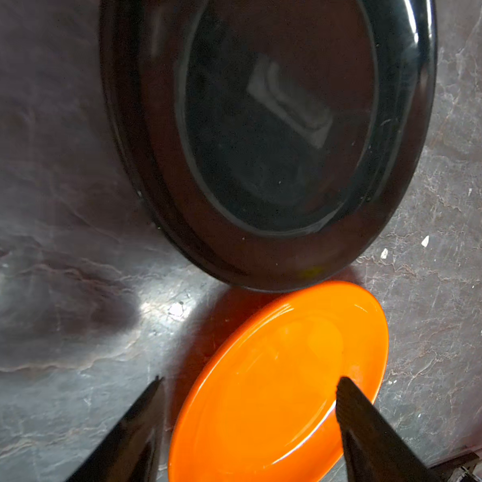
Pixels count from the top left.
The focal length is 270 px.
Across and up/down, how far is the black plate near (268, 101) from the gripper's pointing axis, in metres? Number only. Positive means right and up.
[0.008, 0.085]

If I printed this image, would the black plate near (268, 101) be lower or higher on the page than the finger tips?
higher

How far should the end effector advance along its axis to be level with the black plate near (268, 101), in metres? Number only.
0.058

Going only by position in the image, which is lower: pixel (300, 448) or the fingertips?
pixel (300, 448)

